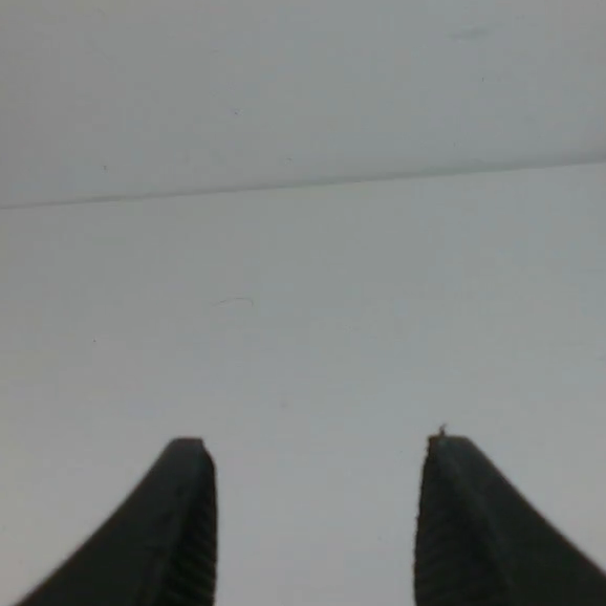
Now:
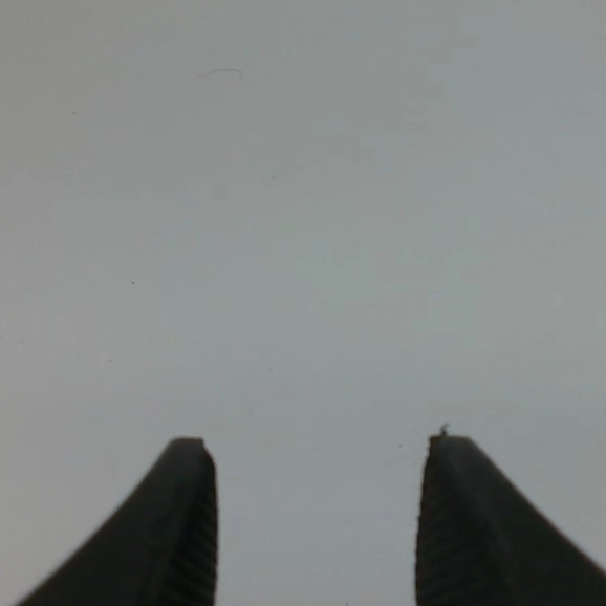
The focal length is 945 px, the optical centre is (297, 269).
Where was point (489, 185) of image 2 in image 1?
[487, 417]
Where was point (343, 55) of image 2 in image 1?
[347, 286]
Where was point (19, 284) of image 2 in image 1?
[37, 519]
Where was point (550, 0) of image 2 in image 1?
[538, 234]
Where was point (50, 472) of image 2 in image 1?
out of view
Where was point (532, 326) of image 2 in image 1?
hidden
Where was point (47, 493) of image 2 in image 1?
out of view
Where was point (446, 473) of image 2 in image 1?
on the gripper
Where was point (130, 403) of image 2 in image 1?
out of view
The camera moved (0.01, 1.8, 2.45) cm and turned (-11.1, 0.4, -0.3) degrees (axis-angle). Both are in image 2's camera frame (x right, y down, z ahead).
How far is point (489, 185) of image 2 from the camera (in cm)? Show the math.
Match in image 1: (487, 417)
Lens distortion: small
With the camera's turn undone = (487, 417) rotated by (11.1, -0.4, 0.3) degrees = (478, 234)
Disparity in y = 234 − 185 = 49 px
Pixels from centre = 234 − 269 = -35 px
Depth = (focal length × move down − pixels from centre × move ahead) / disparity = (945 × 1.8 − (-35) × 2.45) / 49 = (1701 − (-85.75)) / 49 = 1786.75 / 49 = 36.5 cm
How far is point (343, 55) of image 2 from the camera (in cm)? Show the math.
Match in image 1: (347, 286)
Lens distortion: small
With the camera's turn undone = (347, 286) rotated by (11.1, -0.4, 0.3) degrees = (341, 101)
Disparity in y = 101 − 55 = 46 px
Pixels from centre = 101 − 269 = -168 px
Depth = (focal length × move down − pixels from centre × move ahead) / disparity = (945 × 1.8 − (-168) × 2.45) / 46 = (1701 − (-411.6)) / 46 = 2112.6 / 46 = 45.9 cm
